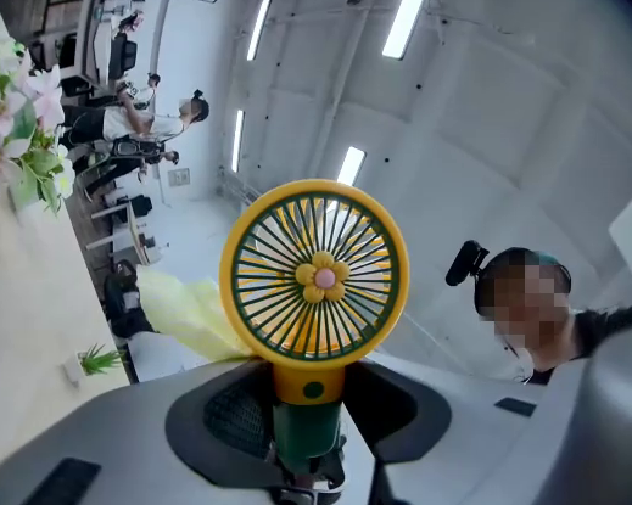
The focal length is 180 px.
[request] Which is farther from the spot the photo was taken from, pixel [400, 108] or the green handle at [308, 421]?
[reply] Pixel [400, 108], it's more distant.
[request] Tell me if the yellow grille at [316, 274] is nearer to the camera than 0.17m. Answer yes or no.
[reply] Yes.
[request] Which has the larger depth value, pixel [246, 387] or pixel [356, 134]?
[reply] That's pixel [356, 134].
